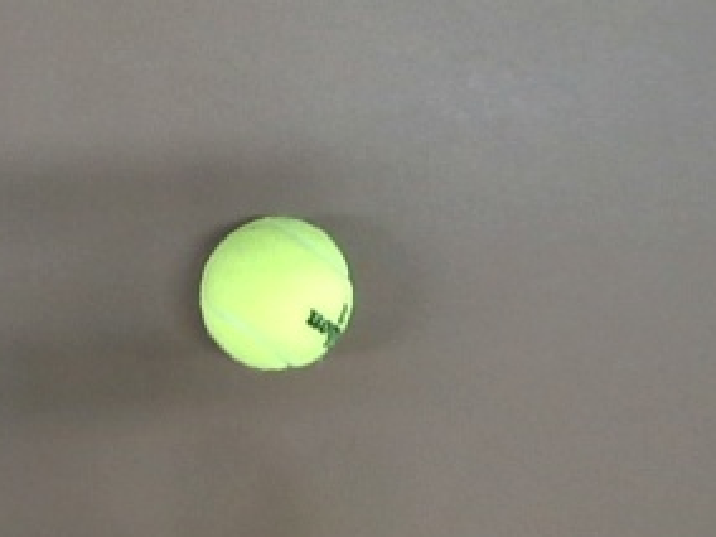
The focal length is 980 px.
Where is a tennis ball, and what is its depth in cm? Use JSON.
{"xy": [276, 286], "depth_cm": 41.5}
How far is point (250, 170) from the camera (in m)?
0.465
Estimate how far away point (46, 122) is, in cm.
46.4
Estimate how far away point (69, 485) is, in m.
0.481
